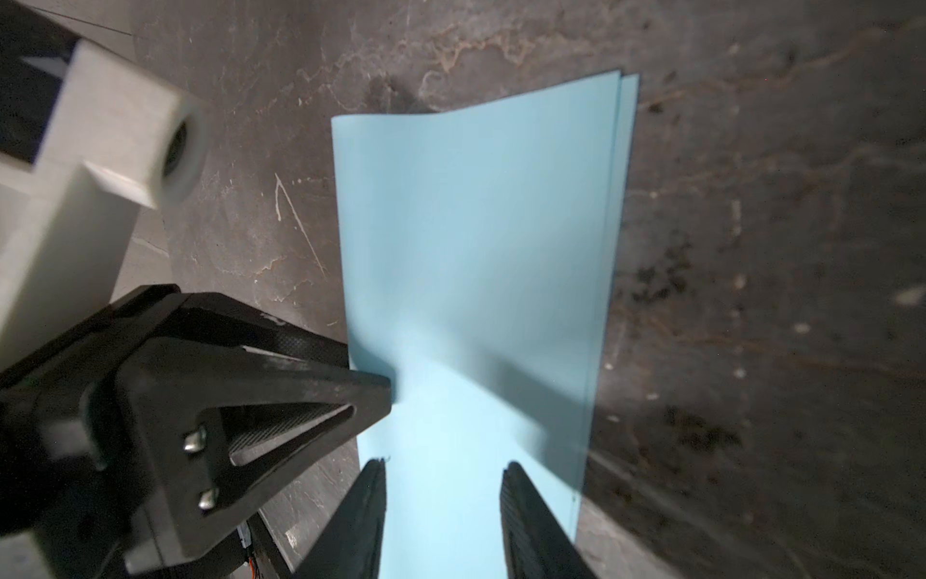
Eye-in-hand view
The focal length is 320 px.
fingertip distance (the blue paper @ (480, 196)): 78 millimeters
